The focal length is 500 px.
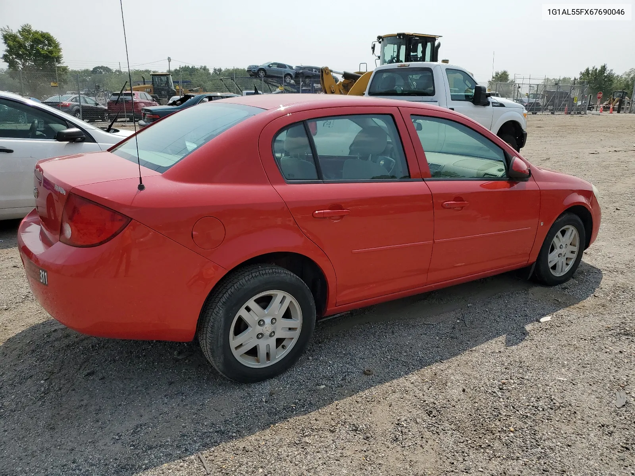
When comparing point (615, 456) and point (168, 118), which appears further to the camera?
point (168, 118)

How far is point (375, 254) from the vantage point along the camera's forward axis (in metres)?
3.16

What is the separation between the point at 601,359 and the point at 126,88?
22401 millimetres

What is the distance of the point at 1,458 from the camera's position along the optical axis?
2.30m

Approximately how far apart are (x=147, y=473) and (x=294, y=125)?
196cm

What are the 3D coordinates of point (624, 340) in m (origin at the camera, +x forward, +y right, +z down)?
(3.51, 2.16, 0.72)

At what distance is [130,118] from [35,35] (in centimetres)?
2773

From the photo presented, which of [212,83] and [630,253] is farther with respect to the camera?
[212,83]

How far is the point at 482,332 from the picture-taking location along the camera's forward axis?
11.9 ft

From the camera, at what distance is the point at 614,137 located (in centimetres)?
1850

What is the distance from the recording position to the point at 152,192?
248cm

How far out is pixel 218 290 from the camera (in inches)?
105

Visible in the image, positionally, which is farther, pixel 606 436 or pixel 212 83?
pixel 212 83

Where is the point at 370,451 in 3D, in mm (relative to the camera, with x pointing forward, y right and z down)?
(2406, 254, 1031)

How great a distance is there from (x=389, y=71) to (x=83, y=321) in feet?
30.0

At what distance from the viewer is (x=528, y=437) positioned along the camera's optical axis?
2.52m

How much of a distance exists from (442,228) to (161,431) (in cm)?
216

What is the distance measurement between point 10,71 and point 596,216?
80.9 feet

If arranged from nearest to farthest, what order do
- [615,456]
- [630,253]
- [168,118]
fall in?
1. [615,456]
2. [168,118]
3. [630,253]

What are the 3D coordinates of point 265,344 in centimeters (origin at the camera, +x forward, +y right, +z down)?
(286, -30, 61)

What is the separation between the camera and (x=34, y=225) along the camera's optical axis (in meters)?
2.98

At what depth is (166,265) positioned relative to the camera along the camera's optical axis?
247 cm

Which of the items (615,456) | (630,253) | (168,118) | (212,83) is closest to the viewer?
(615,456)
